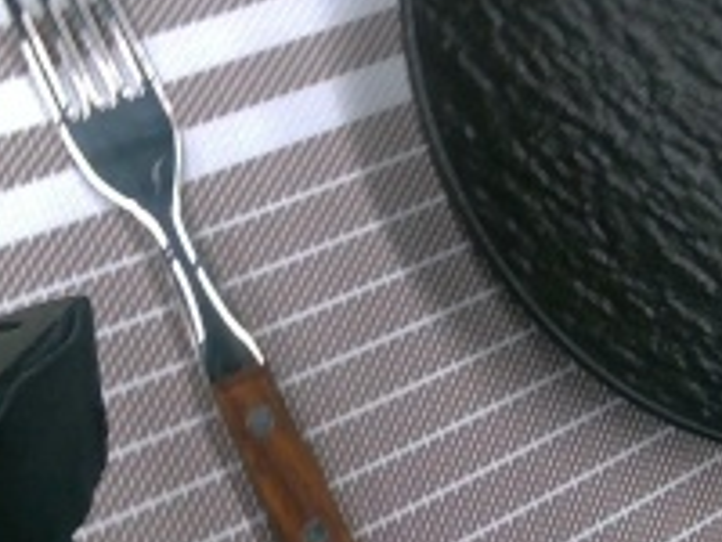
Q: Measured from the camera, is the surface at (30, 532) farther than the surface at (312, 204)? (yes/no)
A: no
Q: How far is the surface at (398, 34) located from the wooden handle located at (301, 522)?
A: 116 mm
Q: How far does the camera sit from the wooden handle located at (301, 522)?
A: 169 mm
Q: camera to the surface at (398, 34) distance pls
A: 191 mm
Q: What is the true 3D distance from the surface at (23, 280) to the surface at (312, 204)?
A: 65 mm
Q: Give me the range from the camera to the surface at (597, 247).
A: 183 mm
